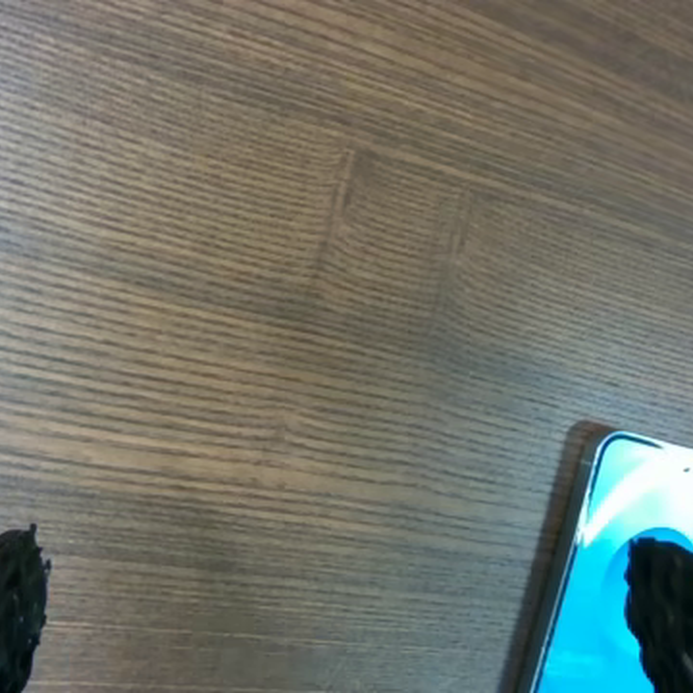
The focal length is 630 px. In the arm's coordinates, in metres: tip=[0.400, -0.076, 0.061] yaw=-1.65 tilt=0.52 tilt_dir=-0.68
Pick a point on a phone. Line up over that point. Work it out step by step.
Phone: pixel (657, 489)
Spot straight below the gripper: (259, 464)
Offset right in the image: about 0.127 m
Offset up in the image: about -0.014 m
Image right, in the arm's axes = (cos(yaw), sin(yaw)) = (cos(-1.65), sin(-1.65)) = (-0.079, -0.997)
Image up, in the arm's axes = (-sin(yaw), cos(yaw)) = (0.997, -0.079)
Move = offset right * image right + offset up * image up = 0.127 * (-0.079, -0.997) + (-0.014) * (0.997, -0.079) = (-0.024, -0.126) m
New position = tip + move = (0.400, -0.076) + (-0.024, -0.126) = (0.376, -0.202) m
Length of the move = sqrt((-0.024)^2 + (-0.126)^2) = 0.128 m
Lined up already (within 0.02 m)? 0.128 >= 0.02, so no
